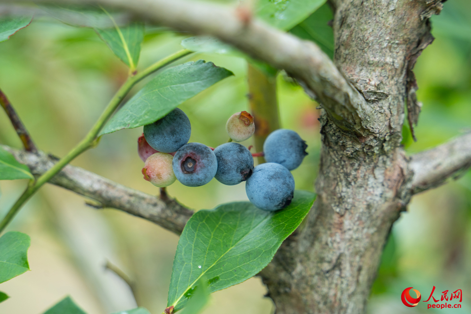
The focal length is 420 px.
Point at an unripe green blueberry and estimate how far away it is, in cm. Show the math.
Pixel: (159, 170)
Edges: (155, 153), (164, 187)
Span in pixels = sqrt((164 - 155)^2 + (187 - 153)^2) = 35 px
Actual span ≈ 1.0 cm
Depth = focal length * actual span / span in pixels = 420 * 1.0 / 35 = 12.0 cm
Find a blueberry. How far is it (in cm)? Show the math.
Pixel: (270, 187)
Edges: (246, 192), (294, 181)
Span in pixels = sqrt((294 - 246)^2 + (192 - 181)^2) = 49 px
Actual span ≈ 1.5 cm
Depth = focal length * actual span / span in pixels = 420 * 1.5 / 49 = 12.9 cm
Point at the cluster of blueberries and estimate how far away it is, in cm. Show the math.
Pixel: (222, 158)
Edges: (139, 144), (297, 167)
Span in pixels = sqrt((297 - 139)^2 + (167 - 144)^2) = 160 px
Actual span ≈ 4.8 cm
Depth = focal length * actual span / span in pixels = 420 * 4.8 / 160 = 12.6 cm
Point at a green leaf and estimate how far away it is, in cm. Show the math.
Pixel: (231, 244)
Edges: (170, 282), (314, 196)
Span in pixels = sqrt((314 - 170)^2 + (282 - 196)^2) = 168 px
Actual span ≈ 5.1 cm
Depth = focal length * actual span / span in pixels = 420 * 5.1 / 168 = 12.8 cm
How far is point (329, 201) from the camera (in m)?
0.142
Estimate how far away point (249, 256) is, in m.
0.125
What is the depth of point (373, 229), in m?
0.143
